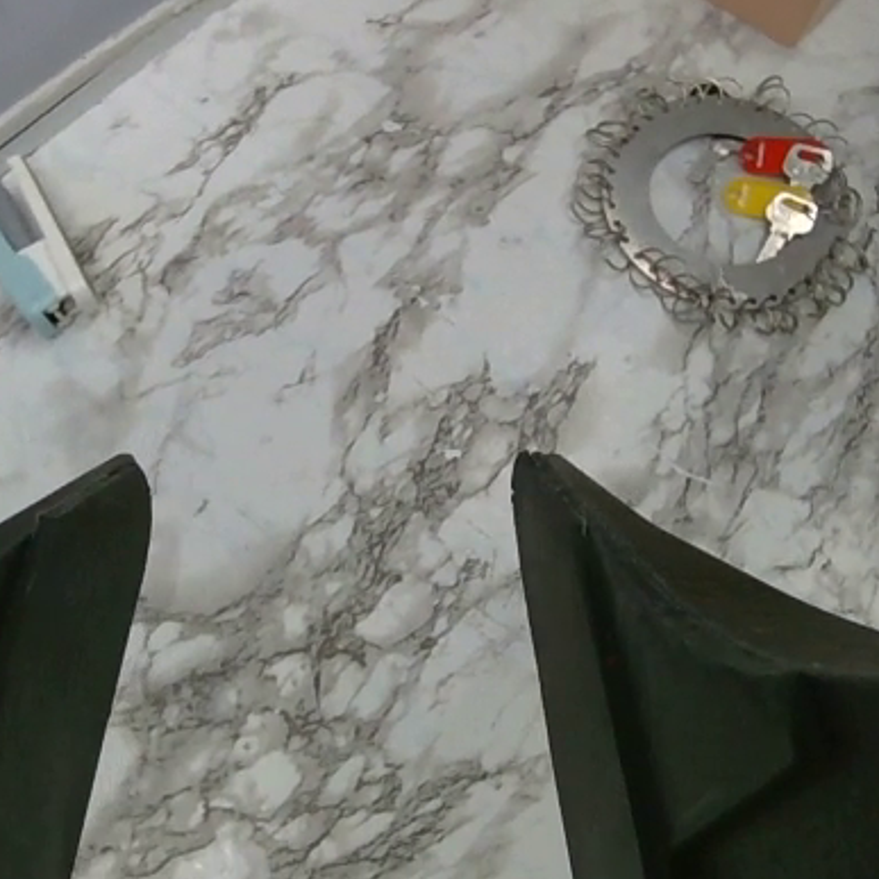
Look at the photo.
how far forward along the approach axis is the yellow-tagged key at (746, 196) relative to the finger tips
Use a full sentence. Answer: The fingertips would draw level with the yellow-tagged key at (746, 196) after a forward move of 31.4 cm.
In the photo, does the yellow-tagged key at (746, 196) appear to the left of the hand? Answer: no
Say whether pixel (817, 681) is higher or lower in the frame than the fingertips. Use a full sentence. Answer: Pixel (817, 681) is lower in the frame.
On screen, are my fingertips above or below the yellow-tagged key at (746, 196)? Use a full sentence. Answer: In the picture, the fingertips are below the yellow-tagged key at (746, 196).
